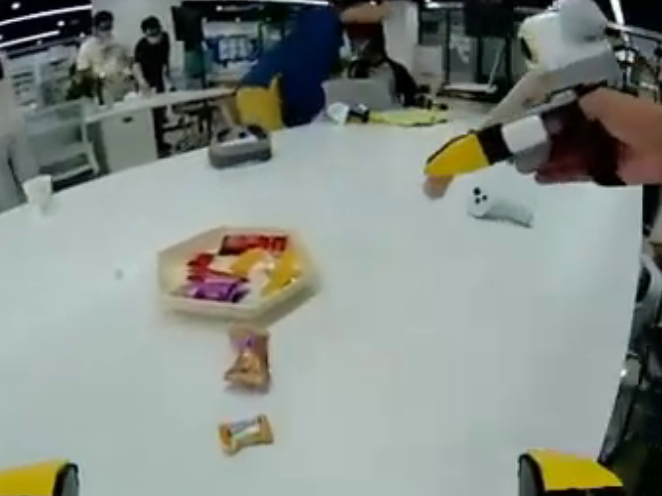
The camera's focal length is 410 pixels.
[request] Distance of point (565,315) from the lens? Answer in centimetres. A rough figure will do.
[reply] 45 cm
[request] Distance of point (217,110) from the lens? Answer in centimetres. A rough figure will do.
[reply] 362 cm
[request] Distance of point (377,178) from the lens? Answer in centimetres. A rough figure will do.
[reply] 91 cm
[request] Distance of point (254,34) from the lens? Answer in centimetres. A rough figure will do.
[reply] 521 cm
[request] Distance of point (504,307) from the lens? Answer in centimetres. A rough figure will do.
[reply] 47 cm
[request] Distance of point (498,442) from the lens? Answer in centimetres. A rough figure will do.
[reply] 30 cm
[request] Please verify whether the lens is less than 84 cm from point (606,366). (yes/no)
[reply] yes
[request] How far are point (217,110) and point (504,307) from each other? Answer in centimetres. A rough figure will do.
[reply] 365 cm
